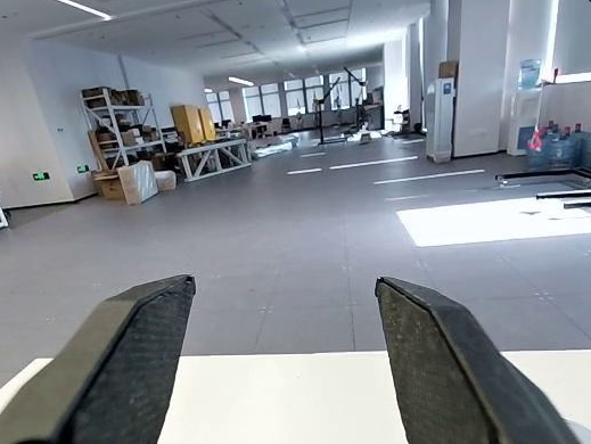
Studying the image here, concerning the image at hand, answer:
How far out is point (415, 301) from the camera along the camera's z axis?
0.076 meters

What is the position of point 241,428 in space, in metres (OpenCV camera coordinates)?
(-0.058, 0.226, 0.357)

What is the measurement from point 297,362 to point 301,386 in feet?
0.144

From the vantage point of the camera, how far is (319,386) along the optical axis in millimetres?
402

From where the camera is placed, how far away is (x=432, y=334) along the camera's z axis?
66 millimetres

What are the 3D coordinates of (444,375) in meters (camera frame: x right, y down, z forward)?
(0.027, 0.028, 0.061)

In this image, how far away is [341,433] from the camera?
0.339 metres

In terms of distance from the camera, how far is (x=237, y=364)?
1.498 feet

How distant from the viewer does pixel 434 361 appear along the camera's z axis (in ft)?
0.212

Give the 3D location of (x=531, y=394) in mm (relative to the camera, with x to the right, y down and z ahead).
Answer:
(36, 27, 51)

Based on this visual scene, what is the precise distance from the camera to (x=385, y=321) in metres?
0.094

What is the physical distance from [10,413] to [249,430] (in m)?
0.364

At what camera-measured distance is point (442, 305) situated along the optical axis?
7.0 centimetres

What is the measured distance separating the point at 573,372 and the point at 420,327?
0.441m

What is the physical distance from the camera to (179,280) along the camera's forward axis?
0.290 ft

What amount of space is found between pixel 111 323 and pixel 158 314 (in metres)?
0.013
